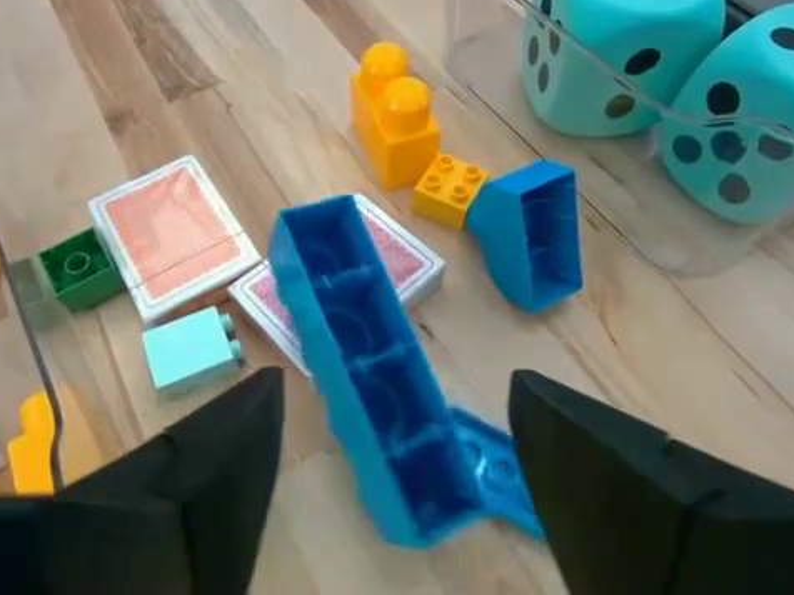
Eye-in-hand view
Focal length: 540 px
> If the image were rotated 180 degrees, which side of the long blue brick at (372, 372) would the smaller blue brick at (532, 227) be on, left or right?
left
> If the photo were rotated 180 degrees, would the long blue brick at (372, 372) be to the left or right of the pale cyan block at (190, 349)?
left
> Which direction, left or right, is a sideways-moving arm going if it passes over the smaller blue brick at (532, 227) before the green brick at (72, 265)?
left
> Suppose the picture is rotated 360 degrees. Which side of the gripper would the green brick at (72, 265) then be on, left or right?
left
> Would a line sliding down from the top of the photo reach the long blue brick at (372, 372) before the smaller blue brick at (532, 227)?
no
